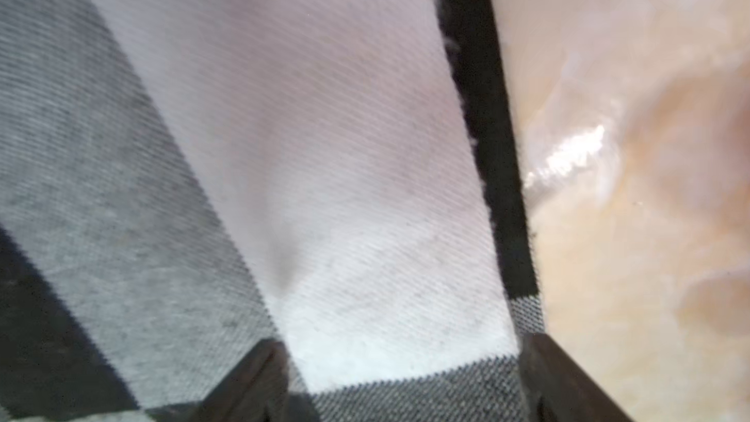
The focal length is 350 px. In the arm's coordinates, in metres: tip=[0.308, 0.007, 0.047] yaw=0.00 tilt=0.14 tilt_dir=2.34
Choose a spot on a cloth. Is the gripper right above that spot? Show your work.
Cloth: pixel (191, 175)
Spot straight below the gripper: (403, 294)
Error right in the picture ~ -0.064 m
Error up in the picture ~ 0.042 m
Picture right, in the arm's axes = (cos(yaw), sin(yaw)) = (cos(0.00), sin(0.00)) = (1.000, 0.000)
Picture up, in the arm's axes = (-sin(yaw), cos(yaw)) = (0.000, 1.000)
Move = error right * picture right + error up * picture up = -0.064 * (1.000, 0.000) + 0.042 * (0.000, 1.000) = (-0.064, 0.042) m
New position = tip + move = (0.308, 0.007) + (-0.064, 0.042) = (0.244, 0.049) m
Length of the move = sqrt((-0.064)**2 + 0.042**2) = 0.077 m
Lined up (within 0.02 m)? 0.077 >= 0.02, so no
